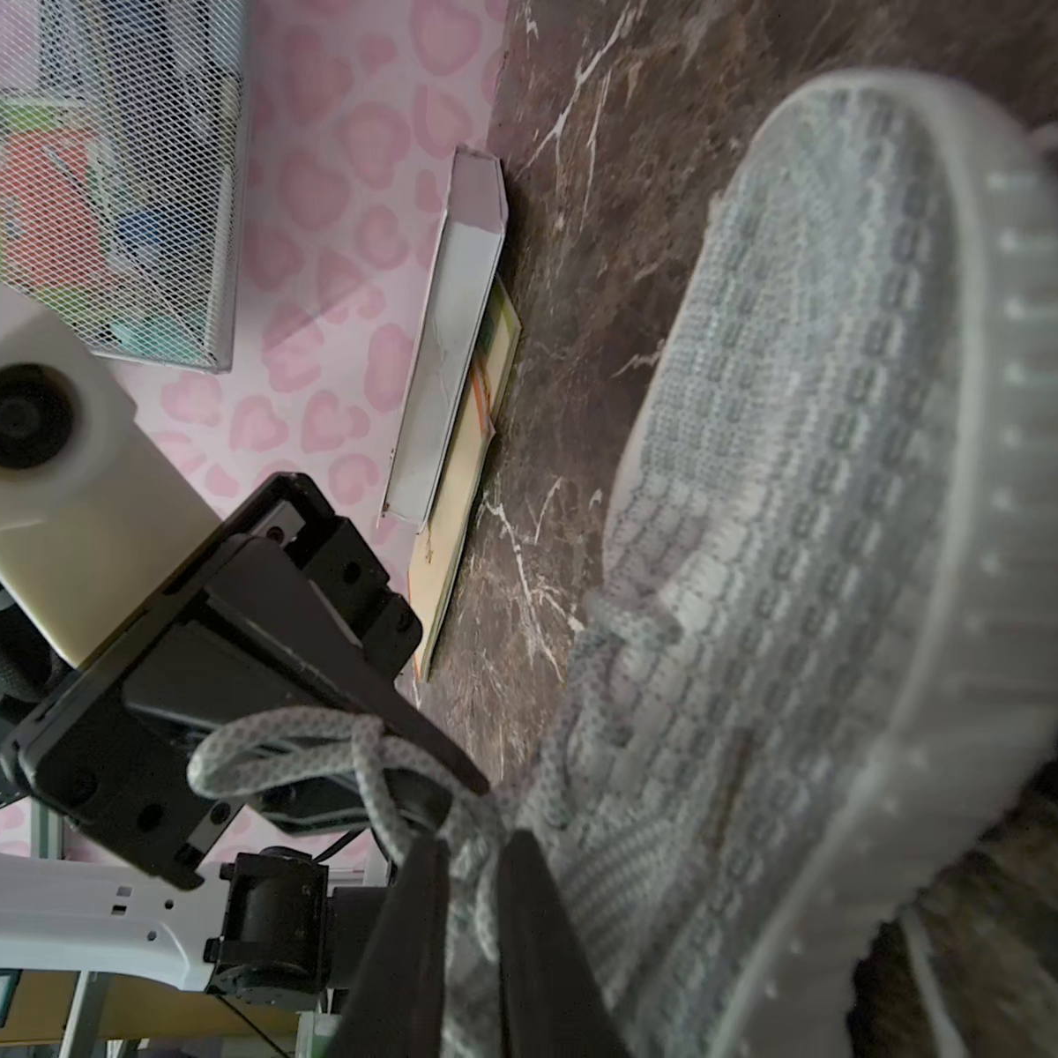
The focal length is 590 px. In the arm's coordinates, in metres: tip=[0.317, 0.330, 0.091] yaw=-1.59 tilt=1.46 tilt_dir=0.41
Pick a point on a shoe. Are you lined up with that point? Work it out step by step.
Shoe: pixel (830, 666)
Going straight down, the gripper lands at: (589, 877)
Offset right in the image ≈ 0.042 m
Offset up in the image ≈ 0.019 m
Image right, in the arm's axes = (cos(yaw), sin(yaw)) = (cos(-1.59), sin(-1.59)) = (-0.019, -1.000)
Image up, in the arm's axes = (-sin(yaw), cos(yaw)) = (1.000, -0.019)
Move = offset right × image right + offset up × image up = 0.042 × (-0.019, -1.000) + 0.019 × (1.000, -0.019) = (0.018, -0.042) m
Goal = tip + move = (0.317, 0.330) + (0.018, -0.042) = (0.335, 0.288) m
Length of the move = √(0.018² + (-0.042)²) = 0.046 m
Lined up (within 0.02 m)? 0.046 ≥ 0.02, so no
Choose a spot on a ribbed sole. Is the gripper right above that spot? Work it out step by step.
Ribbed sole: pixel (894, 853)
Going straight down, the gripper lands at: (589, 877)
Offset right in the image ≈ 0.028 m
Offset up in the image ≈ 0.000 m
Image right, in the arm's axes = (cos(yaw), sin(yaw)) = (cos(-1.59), sin(-1.59)) = (-0.019, -1.000)
Image up, in the arm's axes = (-sin(yaw), cos(yaw)) = (1.000, -0.019)
Move = offset right × image right + offset up × image up = 0.028 × (-0.019, -1.000) + 0.000 × (1.000, -0.019) = (-0.001, -0.028) m
Goal = tip + move = (0.317, 0.330) + (-0.001, -0.028) = (0.316, 0.302) m
Length of the move = √((-0.001)² + (-0.028)²) = 0.028 m
Lined up (within 0.02 m)? 0.028 ≥ 0.02, so no
